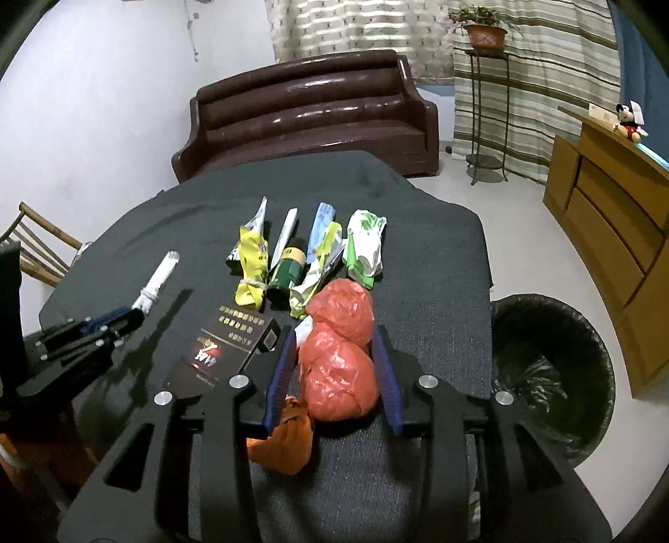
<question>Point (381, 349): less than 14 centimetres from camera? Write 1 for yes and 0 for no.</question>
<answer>1</answer>
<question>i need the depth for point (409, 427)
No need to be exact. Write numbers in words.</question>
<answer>six centimetres</answer>
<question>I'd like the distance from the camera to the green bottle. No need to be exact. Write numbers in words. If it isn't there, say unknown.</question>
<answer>twenty-one centimetres</answer>
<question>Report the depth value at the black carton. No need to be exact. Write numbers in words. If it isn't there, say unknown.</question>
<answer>sixteen centimetres</answer>
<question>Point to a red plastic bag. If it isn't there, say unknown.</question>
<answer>(339, 359)</answer>
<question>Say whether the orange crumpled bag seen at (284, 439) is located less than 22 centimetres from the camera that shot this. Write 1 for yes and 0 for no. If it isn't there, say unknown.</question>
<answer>1</answer>
